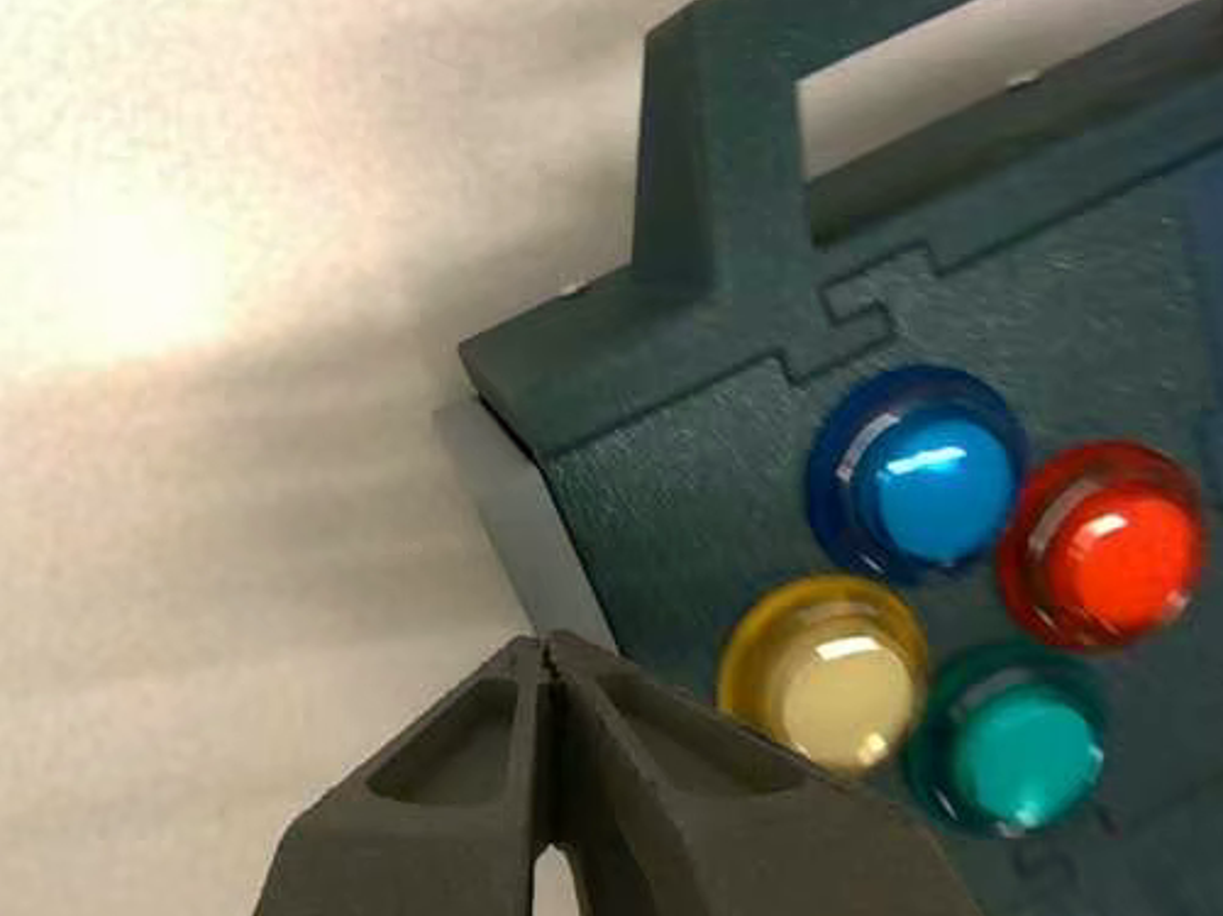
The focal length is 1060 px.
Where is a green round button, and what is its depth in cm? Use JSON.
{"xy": [1028, 751], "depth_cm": 15.9}
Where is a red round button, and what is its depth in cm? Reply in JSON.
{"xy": [1099, 555], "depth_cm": 15.3}
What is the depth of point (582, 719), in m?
0.11
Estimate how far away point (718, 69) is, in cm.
13.8
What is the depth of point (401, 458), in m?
0.23
